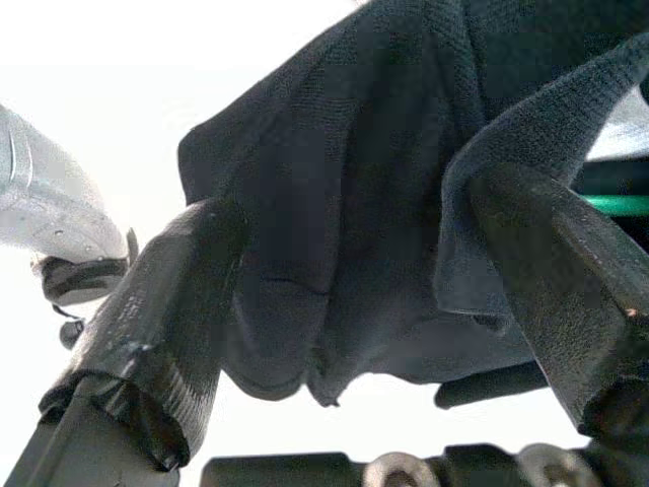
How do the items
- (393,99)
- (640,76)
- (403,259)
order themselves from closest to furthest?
(640,76)
(393,99)
(403,259)

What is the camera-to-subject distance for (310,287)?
14.2 centimetres

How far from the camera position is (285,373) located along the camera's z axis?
186 millimetres

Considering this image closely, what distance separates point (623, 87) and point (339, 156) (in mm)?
65

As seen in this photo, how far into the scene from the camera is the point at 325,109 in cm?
10.6

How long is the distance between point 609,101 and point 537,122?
14 millimetres

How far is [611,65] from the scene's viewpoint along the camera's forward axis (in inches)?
3.24

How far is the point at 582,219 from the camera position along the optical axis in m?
0.07

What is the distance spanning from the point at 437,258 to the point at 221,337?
66 millimetres

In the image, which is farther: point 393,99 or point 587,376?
point 393,99

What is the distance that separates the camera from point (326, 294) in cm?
14.4

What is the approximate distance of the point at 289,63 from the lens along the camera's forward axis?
0.333 feet

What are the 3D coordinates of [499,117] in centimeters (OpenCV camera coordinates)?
(4.0, -2.8, 9.4)

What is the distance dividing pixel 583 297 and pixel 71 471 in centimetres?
8.1

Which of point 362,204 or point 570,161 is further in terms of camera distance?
point 362,204

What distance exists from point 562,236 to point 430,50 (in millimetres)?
56

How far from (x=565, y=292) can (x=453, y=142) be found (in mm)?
52

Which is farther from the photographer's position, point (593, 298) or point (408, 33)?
point (408, 33)

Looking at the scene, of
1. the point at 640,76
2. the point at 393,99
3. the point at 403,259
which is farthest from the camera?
the point at 403,259

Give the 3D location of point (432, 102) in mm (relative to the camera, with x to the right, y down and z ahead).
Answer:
(27, -34, 103)

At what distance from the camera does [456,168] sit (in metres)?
0.10

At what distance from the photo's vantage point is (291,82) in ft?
0.34

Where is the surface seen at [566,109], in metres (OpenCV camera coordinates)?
(0.054, -0.029, 0.091)
